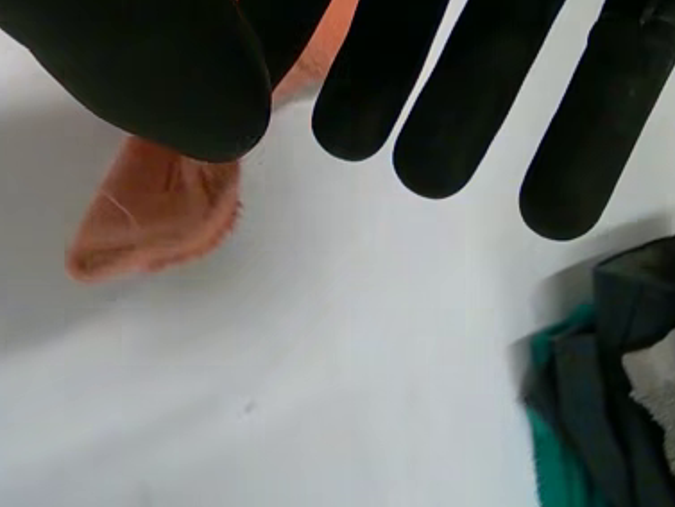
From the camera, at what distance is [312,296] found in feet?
1.068

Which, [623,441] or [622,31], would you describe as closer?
[622,31]

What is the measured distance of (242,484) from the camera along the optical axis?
0.293 m

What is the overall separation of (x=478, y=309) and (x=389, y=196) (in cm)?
8.8

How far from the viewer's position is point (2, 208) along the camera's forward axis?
0.246 meters

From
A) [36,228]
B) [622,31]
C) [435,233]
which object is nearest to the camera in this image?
[622,31]

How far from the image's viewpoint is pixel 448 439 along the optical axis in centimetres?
37.1

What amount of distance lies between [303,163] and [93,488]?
0.532 feet

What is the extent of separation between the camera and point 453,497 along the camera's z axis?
1.210ft

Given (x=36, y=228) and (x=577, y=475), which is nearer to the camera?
(x=36, y=228)

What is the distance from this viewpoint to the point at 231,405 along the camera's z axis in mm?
293

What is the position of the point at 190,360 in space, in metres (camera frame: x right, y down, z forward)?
(-0.058, 0.042, 0.284)

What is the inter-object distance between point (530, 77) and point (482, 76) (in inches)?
14.20

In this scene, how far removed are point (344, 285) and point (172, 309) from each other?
8.9 cm

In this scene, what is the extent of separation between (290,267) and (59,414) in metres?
0.115

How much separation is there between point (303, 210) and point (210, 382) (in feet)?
0.293

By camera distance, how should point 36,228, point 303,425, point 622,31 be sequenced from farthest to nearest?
point 303,425 > point 36,228 > point 622,31

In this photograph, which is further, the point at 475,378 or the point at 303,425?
the point at 475,378

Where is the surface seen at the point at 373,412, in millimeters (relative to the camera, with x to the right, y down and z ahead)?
(17, 76, 341)

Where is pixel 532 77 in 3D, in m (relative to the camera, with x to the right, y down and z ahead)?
(0.130, -0.117, 0.462)

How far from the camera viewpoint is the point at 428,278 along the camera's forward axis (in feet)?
1.233

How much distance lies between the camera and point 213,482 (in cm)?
28.5

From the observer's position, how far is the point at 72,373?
255mm
